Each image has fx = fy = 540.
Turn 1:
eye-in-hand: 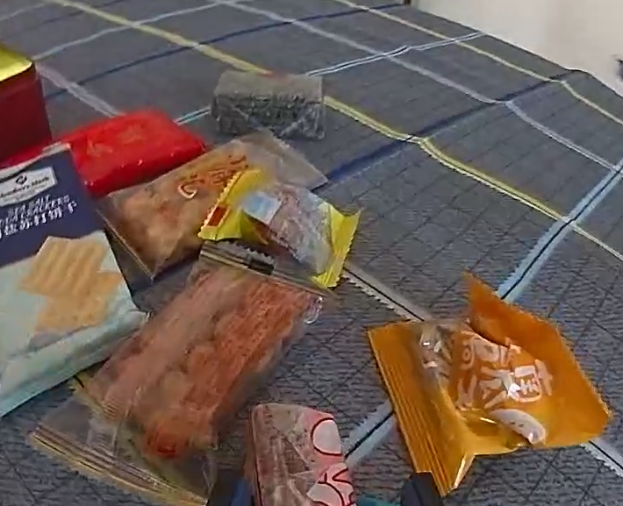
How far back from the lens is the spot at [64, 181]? Around 21.4 cm.
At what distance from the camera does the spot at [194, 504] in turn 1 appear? Around 13.8 cm.
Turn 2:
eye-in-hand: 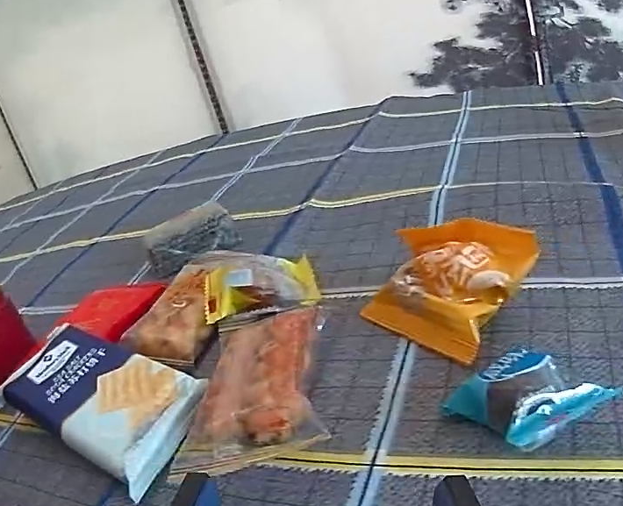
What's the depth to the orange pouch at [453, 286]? Around 21.5 cm.
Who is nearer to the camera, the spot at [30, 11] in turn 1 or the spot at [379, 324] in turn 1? The spot at [379, 324] in turn 1.
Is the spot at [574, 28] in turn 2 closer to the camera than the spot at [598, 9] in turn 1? No.
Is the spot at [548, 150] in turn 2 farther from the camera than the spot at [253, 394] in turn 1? Yes.
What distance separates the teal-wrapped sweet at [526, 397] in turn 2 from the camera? Around 15.0 cm.
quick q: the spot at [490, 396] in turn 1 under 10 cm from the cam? No.
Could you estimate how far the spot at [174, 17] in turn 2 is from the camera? Around 79.3 cm.
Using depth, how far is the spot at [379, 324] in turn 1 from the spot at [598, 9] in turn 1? Around 57.5 cm.
